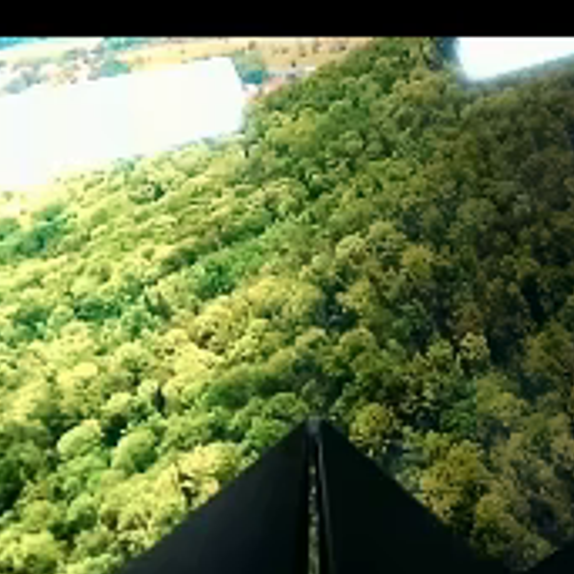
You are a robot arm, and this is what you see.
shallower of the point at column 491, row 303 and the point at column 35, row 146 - The point at column 35, row 146.
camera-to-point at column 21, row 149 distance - 37.3cm.
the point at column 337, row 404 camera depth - 41.0cm.
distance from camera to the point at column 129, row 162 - 39.3cm.
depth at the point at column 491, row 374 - 45.4cm.
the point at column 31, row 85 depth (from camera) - 38.1cm.
